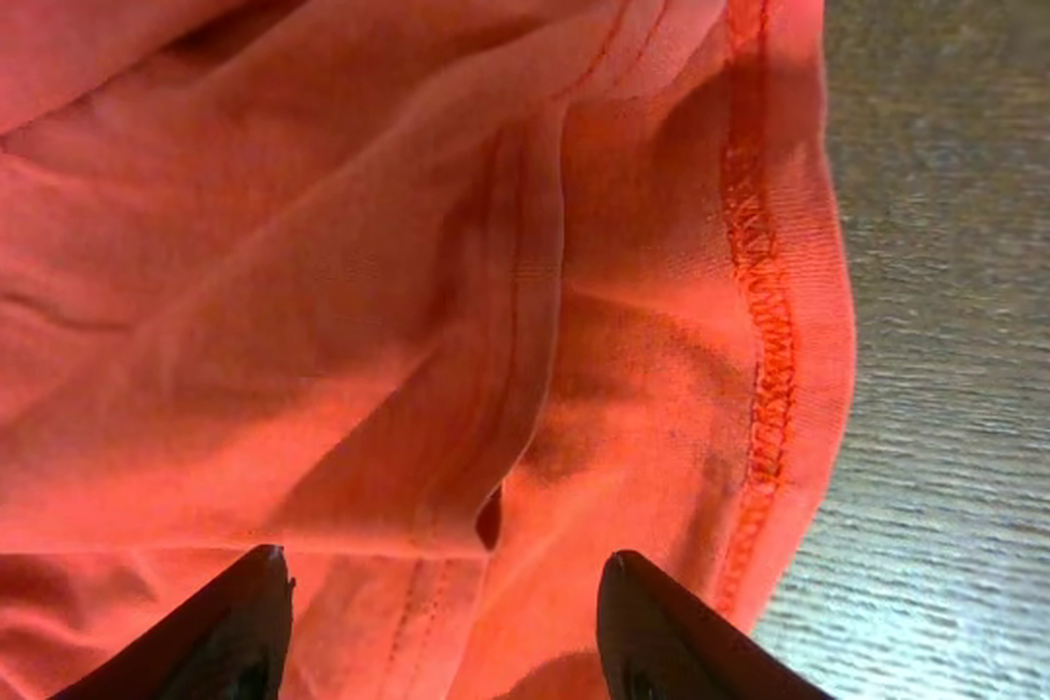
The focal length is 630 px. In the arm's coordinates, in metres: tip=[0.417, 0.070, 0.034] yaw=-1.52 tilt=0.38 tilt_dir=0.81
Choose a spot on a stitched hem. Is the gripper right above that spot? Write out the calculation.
Stitched hem: at (761, 253)
Spot straight below the gripper: (494, 484)
Gap right in the picture ≈ 0.049 m
Gap up in the picture ≈ 0.049 m
Picture right, in the arm's axes = (cos(yaw), sin(yaw)) = (cos(-1.52), sin(-1.52)) = (0.051, -0.999)
Picture up, in the arm's axes = (-sin(yaw), cos(yaw)) = (0.999, 0.051)
Move = gap right × picture right + gap up × picture up = 0.049 × (0.051, -0.999) + 0.049 × (0.999, 0.051) = (0.051, -0.046) m
Target = tip + move = (0.417, 0.070) + (0.051, -0.046) = (0.468, 0.024) m
Length of the move = √(0.051² + (-0.046)²) = 0.069 m
Lined up (within 0.02 m)? 0.069 ≥ 0.02, so no
